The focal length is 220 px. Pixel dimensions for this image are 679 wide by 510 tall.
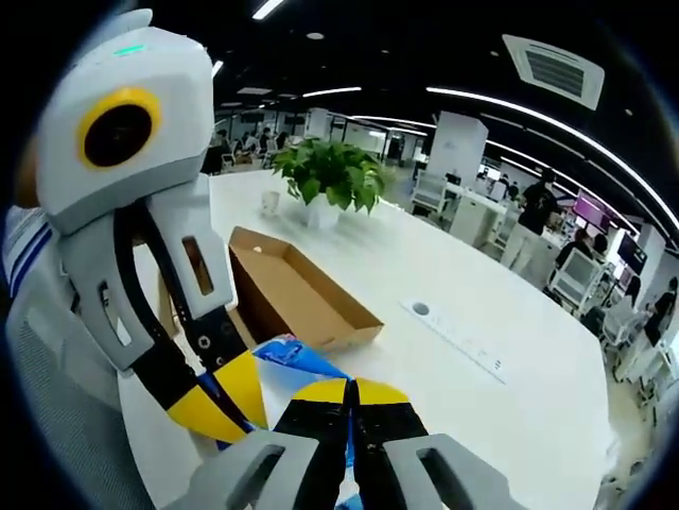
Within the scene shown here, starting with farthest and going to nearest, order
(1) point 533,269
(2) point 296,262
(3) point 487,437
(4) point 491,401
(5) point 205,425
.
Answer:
(1) point 533,269
(2) point 296,262
(4) point 491,401
(3) point 487,437
(5) point 205,425

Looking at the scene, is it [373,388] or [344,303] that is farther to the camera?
[344,303]

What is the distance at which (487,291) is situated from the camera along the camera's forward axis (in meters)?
0.592

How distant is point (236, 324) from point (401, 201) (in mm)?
4160

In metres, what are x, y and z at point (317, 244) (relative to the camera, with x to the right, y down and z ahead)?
(-0.092, -0.082, 0.645)

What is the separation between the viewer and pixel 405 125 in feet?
15.881

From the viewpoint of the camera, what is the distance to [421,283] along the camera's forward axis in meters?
0.568

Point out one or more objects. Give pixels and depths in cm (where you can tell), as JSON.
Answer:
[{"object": "potted green plant", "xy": [334, 175], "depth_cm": 60.1}, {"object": "packet", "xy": [302, 356], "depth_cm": 13.5}, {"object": "small cup", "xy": [271, 201], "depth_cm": 74.2}, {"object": "table", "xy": [477, 404], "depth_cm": 28.5}, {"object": "open brown shoe box", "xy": [302, 298], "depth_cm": 38.3}, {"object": "cable socket", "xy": [421, 309]}]

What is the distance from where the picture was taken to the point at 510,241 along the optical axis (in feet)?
6.928

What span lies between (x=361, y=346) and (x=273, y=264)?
243 millimetres

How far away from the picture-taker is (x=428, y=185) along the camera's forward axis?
294.0 centimetres

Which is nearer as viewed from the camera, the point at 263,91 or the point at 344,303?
the point at 344,303

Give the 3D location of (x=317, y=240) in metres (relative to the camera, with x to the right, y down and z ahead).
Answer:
(-0.095, -0.098, 0.665)

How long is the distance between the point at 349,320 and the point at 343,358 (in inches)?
2.91

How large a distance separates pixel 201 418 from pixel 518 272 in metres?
2.895

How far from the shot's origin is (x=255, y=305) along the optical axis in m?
0.331

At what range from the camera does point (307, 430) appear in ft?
0.198

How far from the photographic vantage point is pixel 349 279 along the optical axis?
526 millimetres
